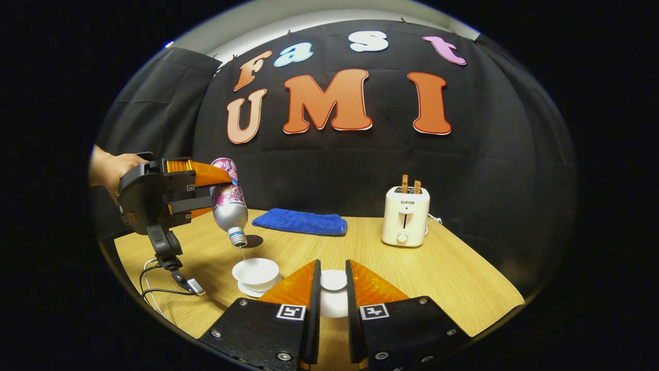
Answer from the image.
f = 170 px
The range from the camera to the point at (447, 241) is 38.1 centimetres.
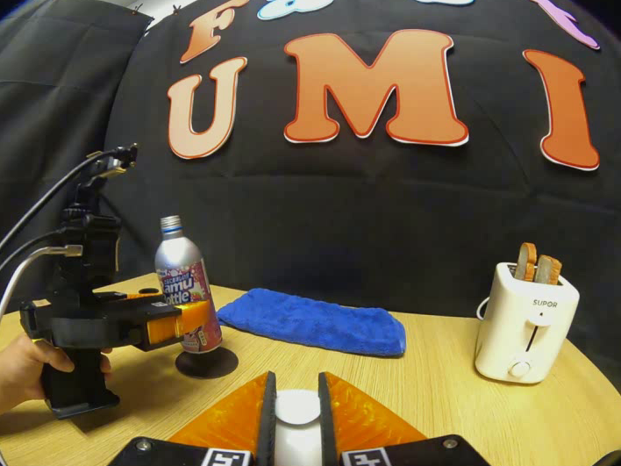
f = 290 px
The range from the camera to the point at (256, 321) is 49.1 centimetres.
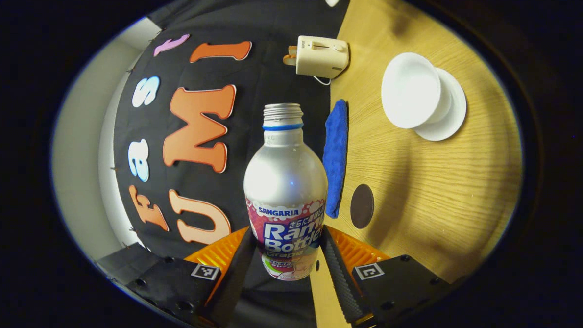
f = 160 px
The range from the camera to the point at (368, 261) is 7.1 centimetres.
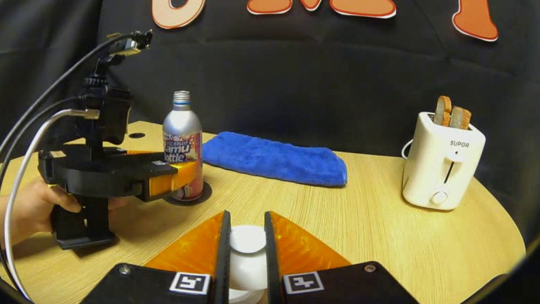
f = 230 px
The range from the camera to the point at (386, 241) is 27.6 centimetres.
